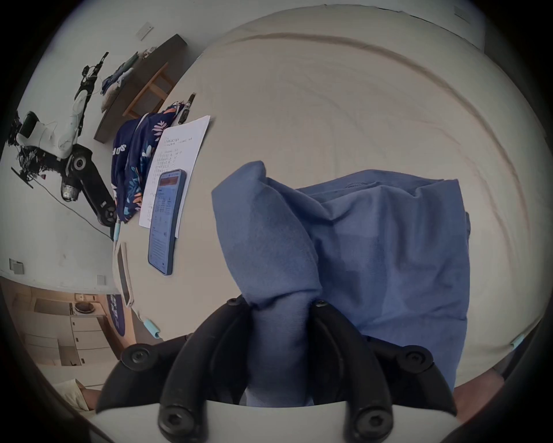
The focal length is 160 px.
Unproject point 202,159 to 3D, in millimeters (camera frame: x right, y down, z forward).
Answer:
(-112, -95, 218)

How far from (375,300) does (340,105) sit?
209 millimetres

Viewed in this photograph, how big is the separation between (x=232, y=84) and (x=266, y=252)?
0.35 metres

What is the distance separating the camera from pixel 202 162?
0.712 ft

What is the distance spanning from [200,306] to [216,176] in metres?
0.17

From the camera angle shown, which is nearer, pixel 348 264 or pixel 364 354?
pixel 364 354

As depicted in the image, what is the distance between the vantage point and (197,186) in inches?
8.27

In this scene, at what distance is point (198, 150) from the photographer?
0.23 metres

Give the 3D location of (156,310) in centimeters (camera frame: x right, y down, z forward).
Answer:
(-20.6, 15.2, 20.5)

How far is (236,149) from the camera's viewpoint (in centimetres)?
19.6

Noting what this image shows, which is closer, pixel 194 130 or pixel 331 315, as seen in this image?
pixel 331 315

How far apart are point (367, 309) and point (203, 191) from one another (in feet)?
0.74

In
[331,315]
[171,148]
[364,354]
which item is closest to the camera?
[364,354]

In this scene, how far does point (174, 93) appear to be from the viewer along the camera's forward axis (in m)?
0.40

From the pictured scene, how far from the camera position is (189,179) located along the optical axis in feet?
0.72

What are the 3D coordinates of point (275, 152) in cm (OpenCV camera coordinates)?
(-0.1, -7.8, 17.2)

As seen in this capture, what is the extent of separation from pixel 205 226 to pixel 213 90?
0.32 m

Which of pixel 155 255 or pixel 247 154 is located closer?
pixel 247 154

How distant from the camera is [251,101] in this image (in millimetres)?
212

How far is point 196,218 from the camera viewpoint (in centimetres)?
19.9

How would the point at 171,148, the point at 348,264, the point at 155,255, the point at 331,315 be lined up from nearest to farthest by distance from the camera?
the point at 331,315, the point at 348,264, the point at 155,255, the point at 171,148

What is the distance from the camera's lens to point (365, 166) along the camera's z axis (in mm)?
136

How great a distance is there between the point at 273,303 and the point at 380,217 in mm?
101
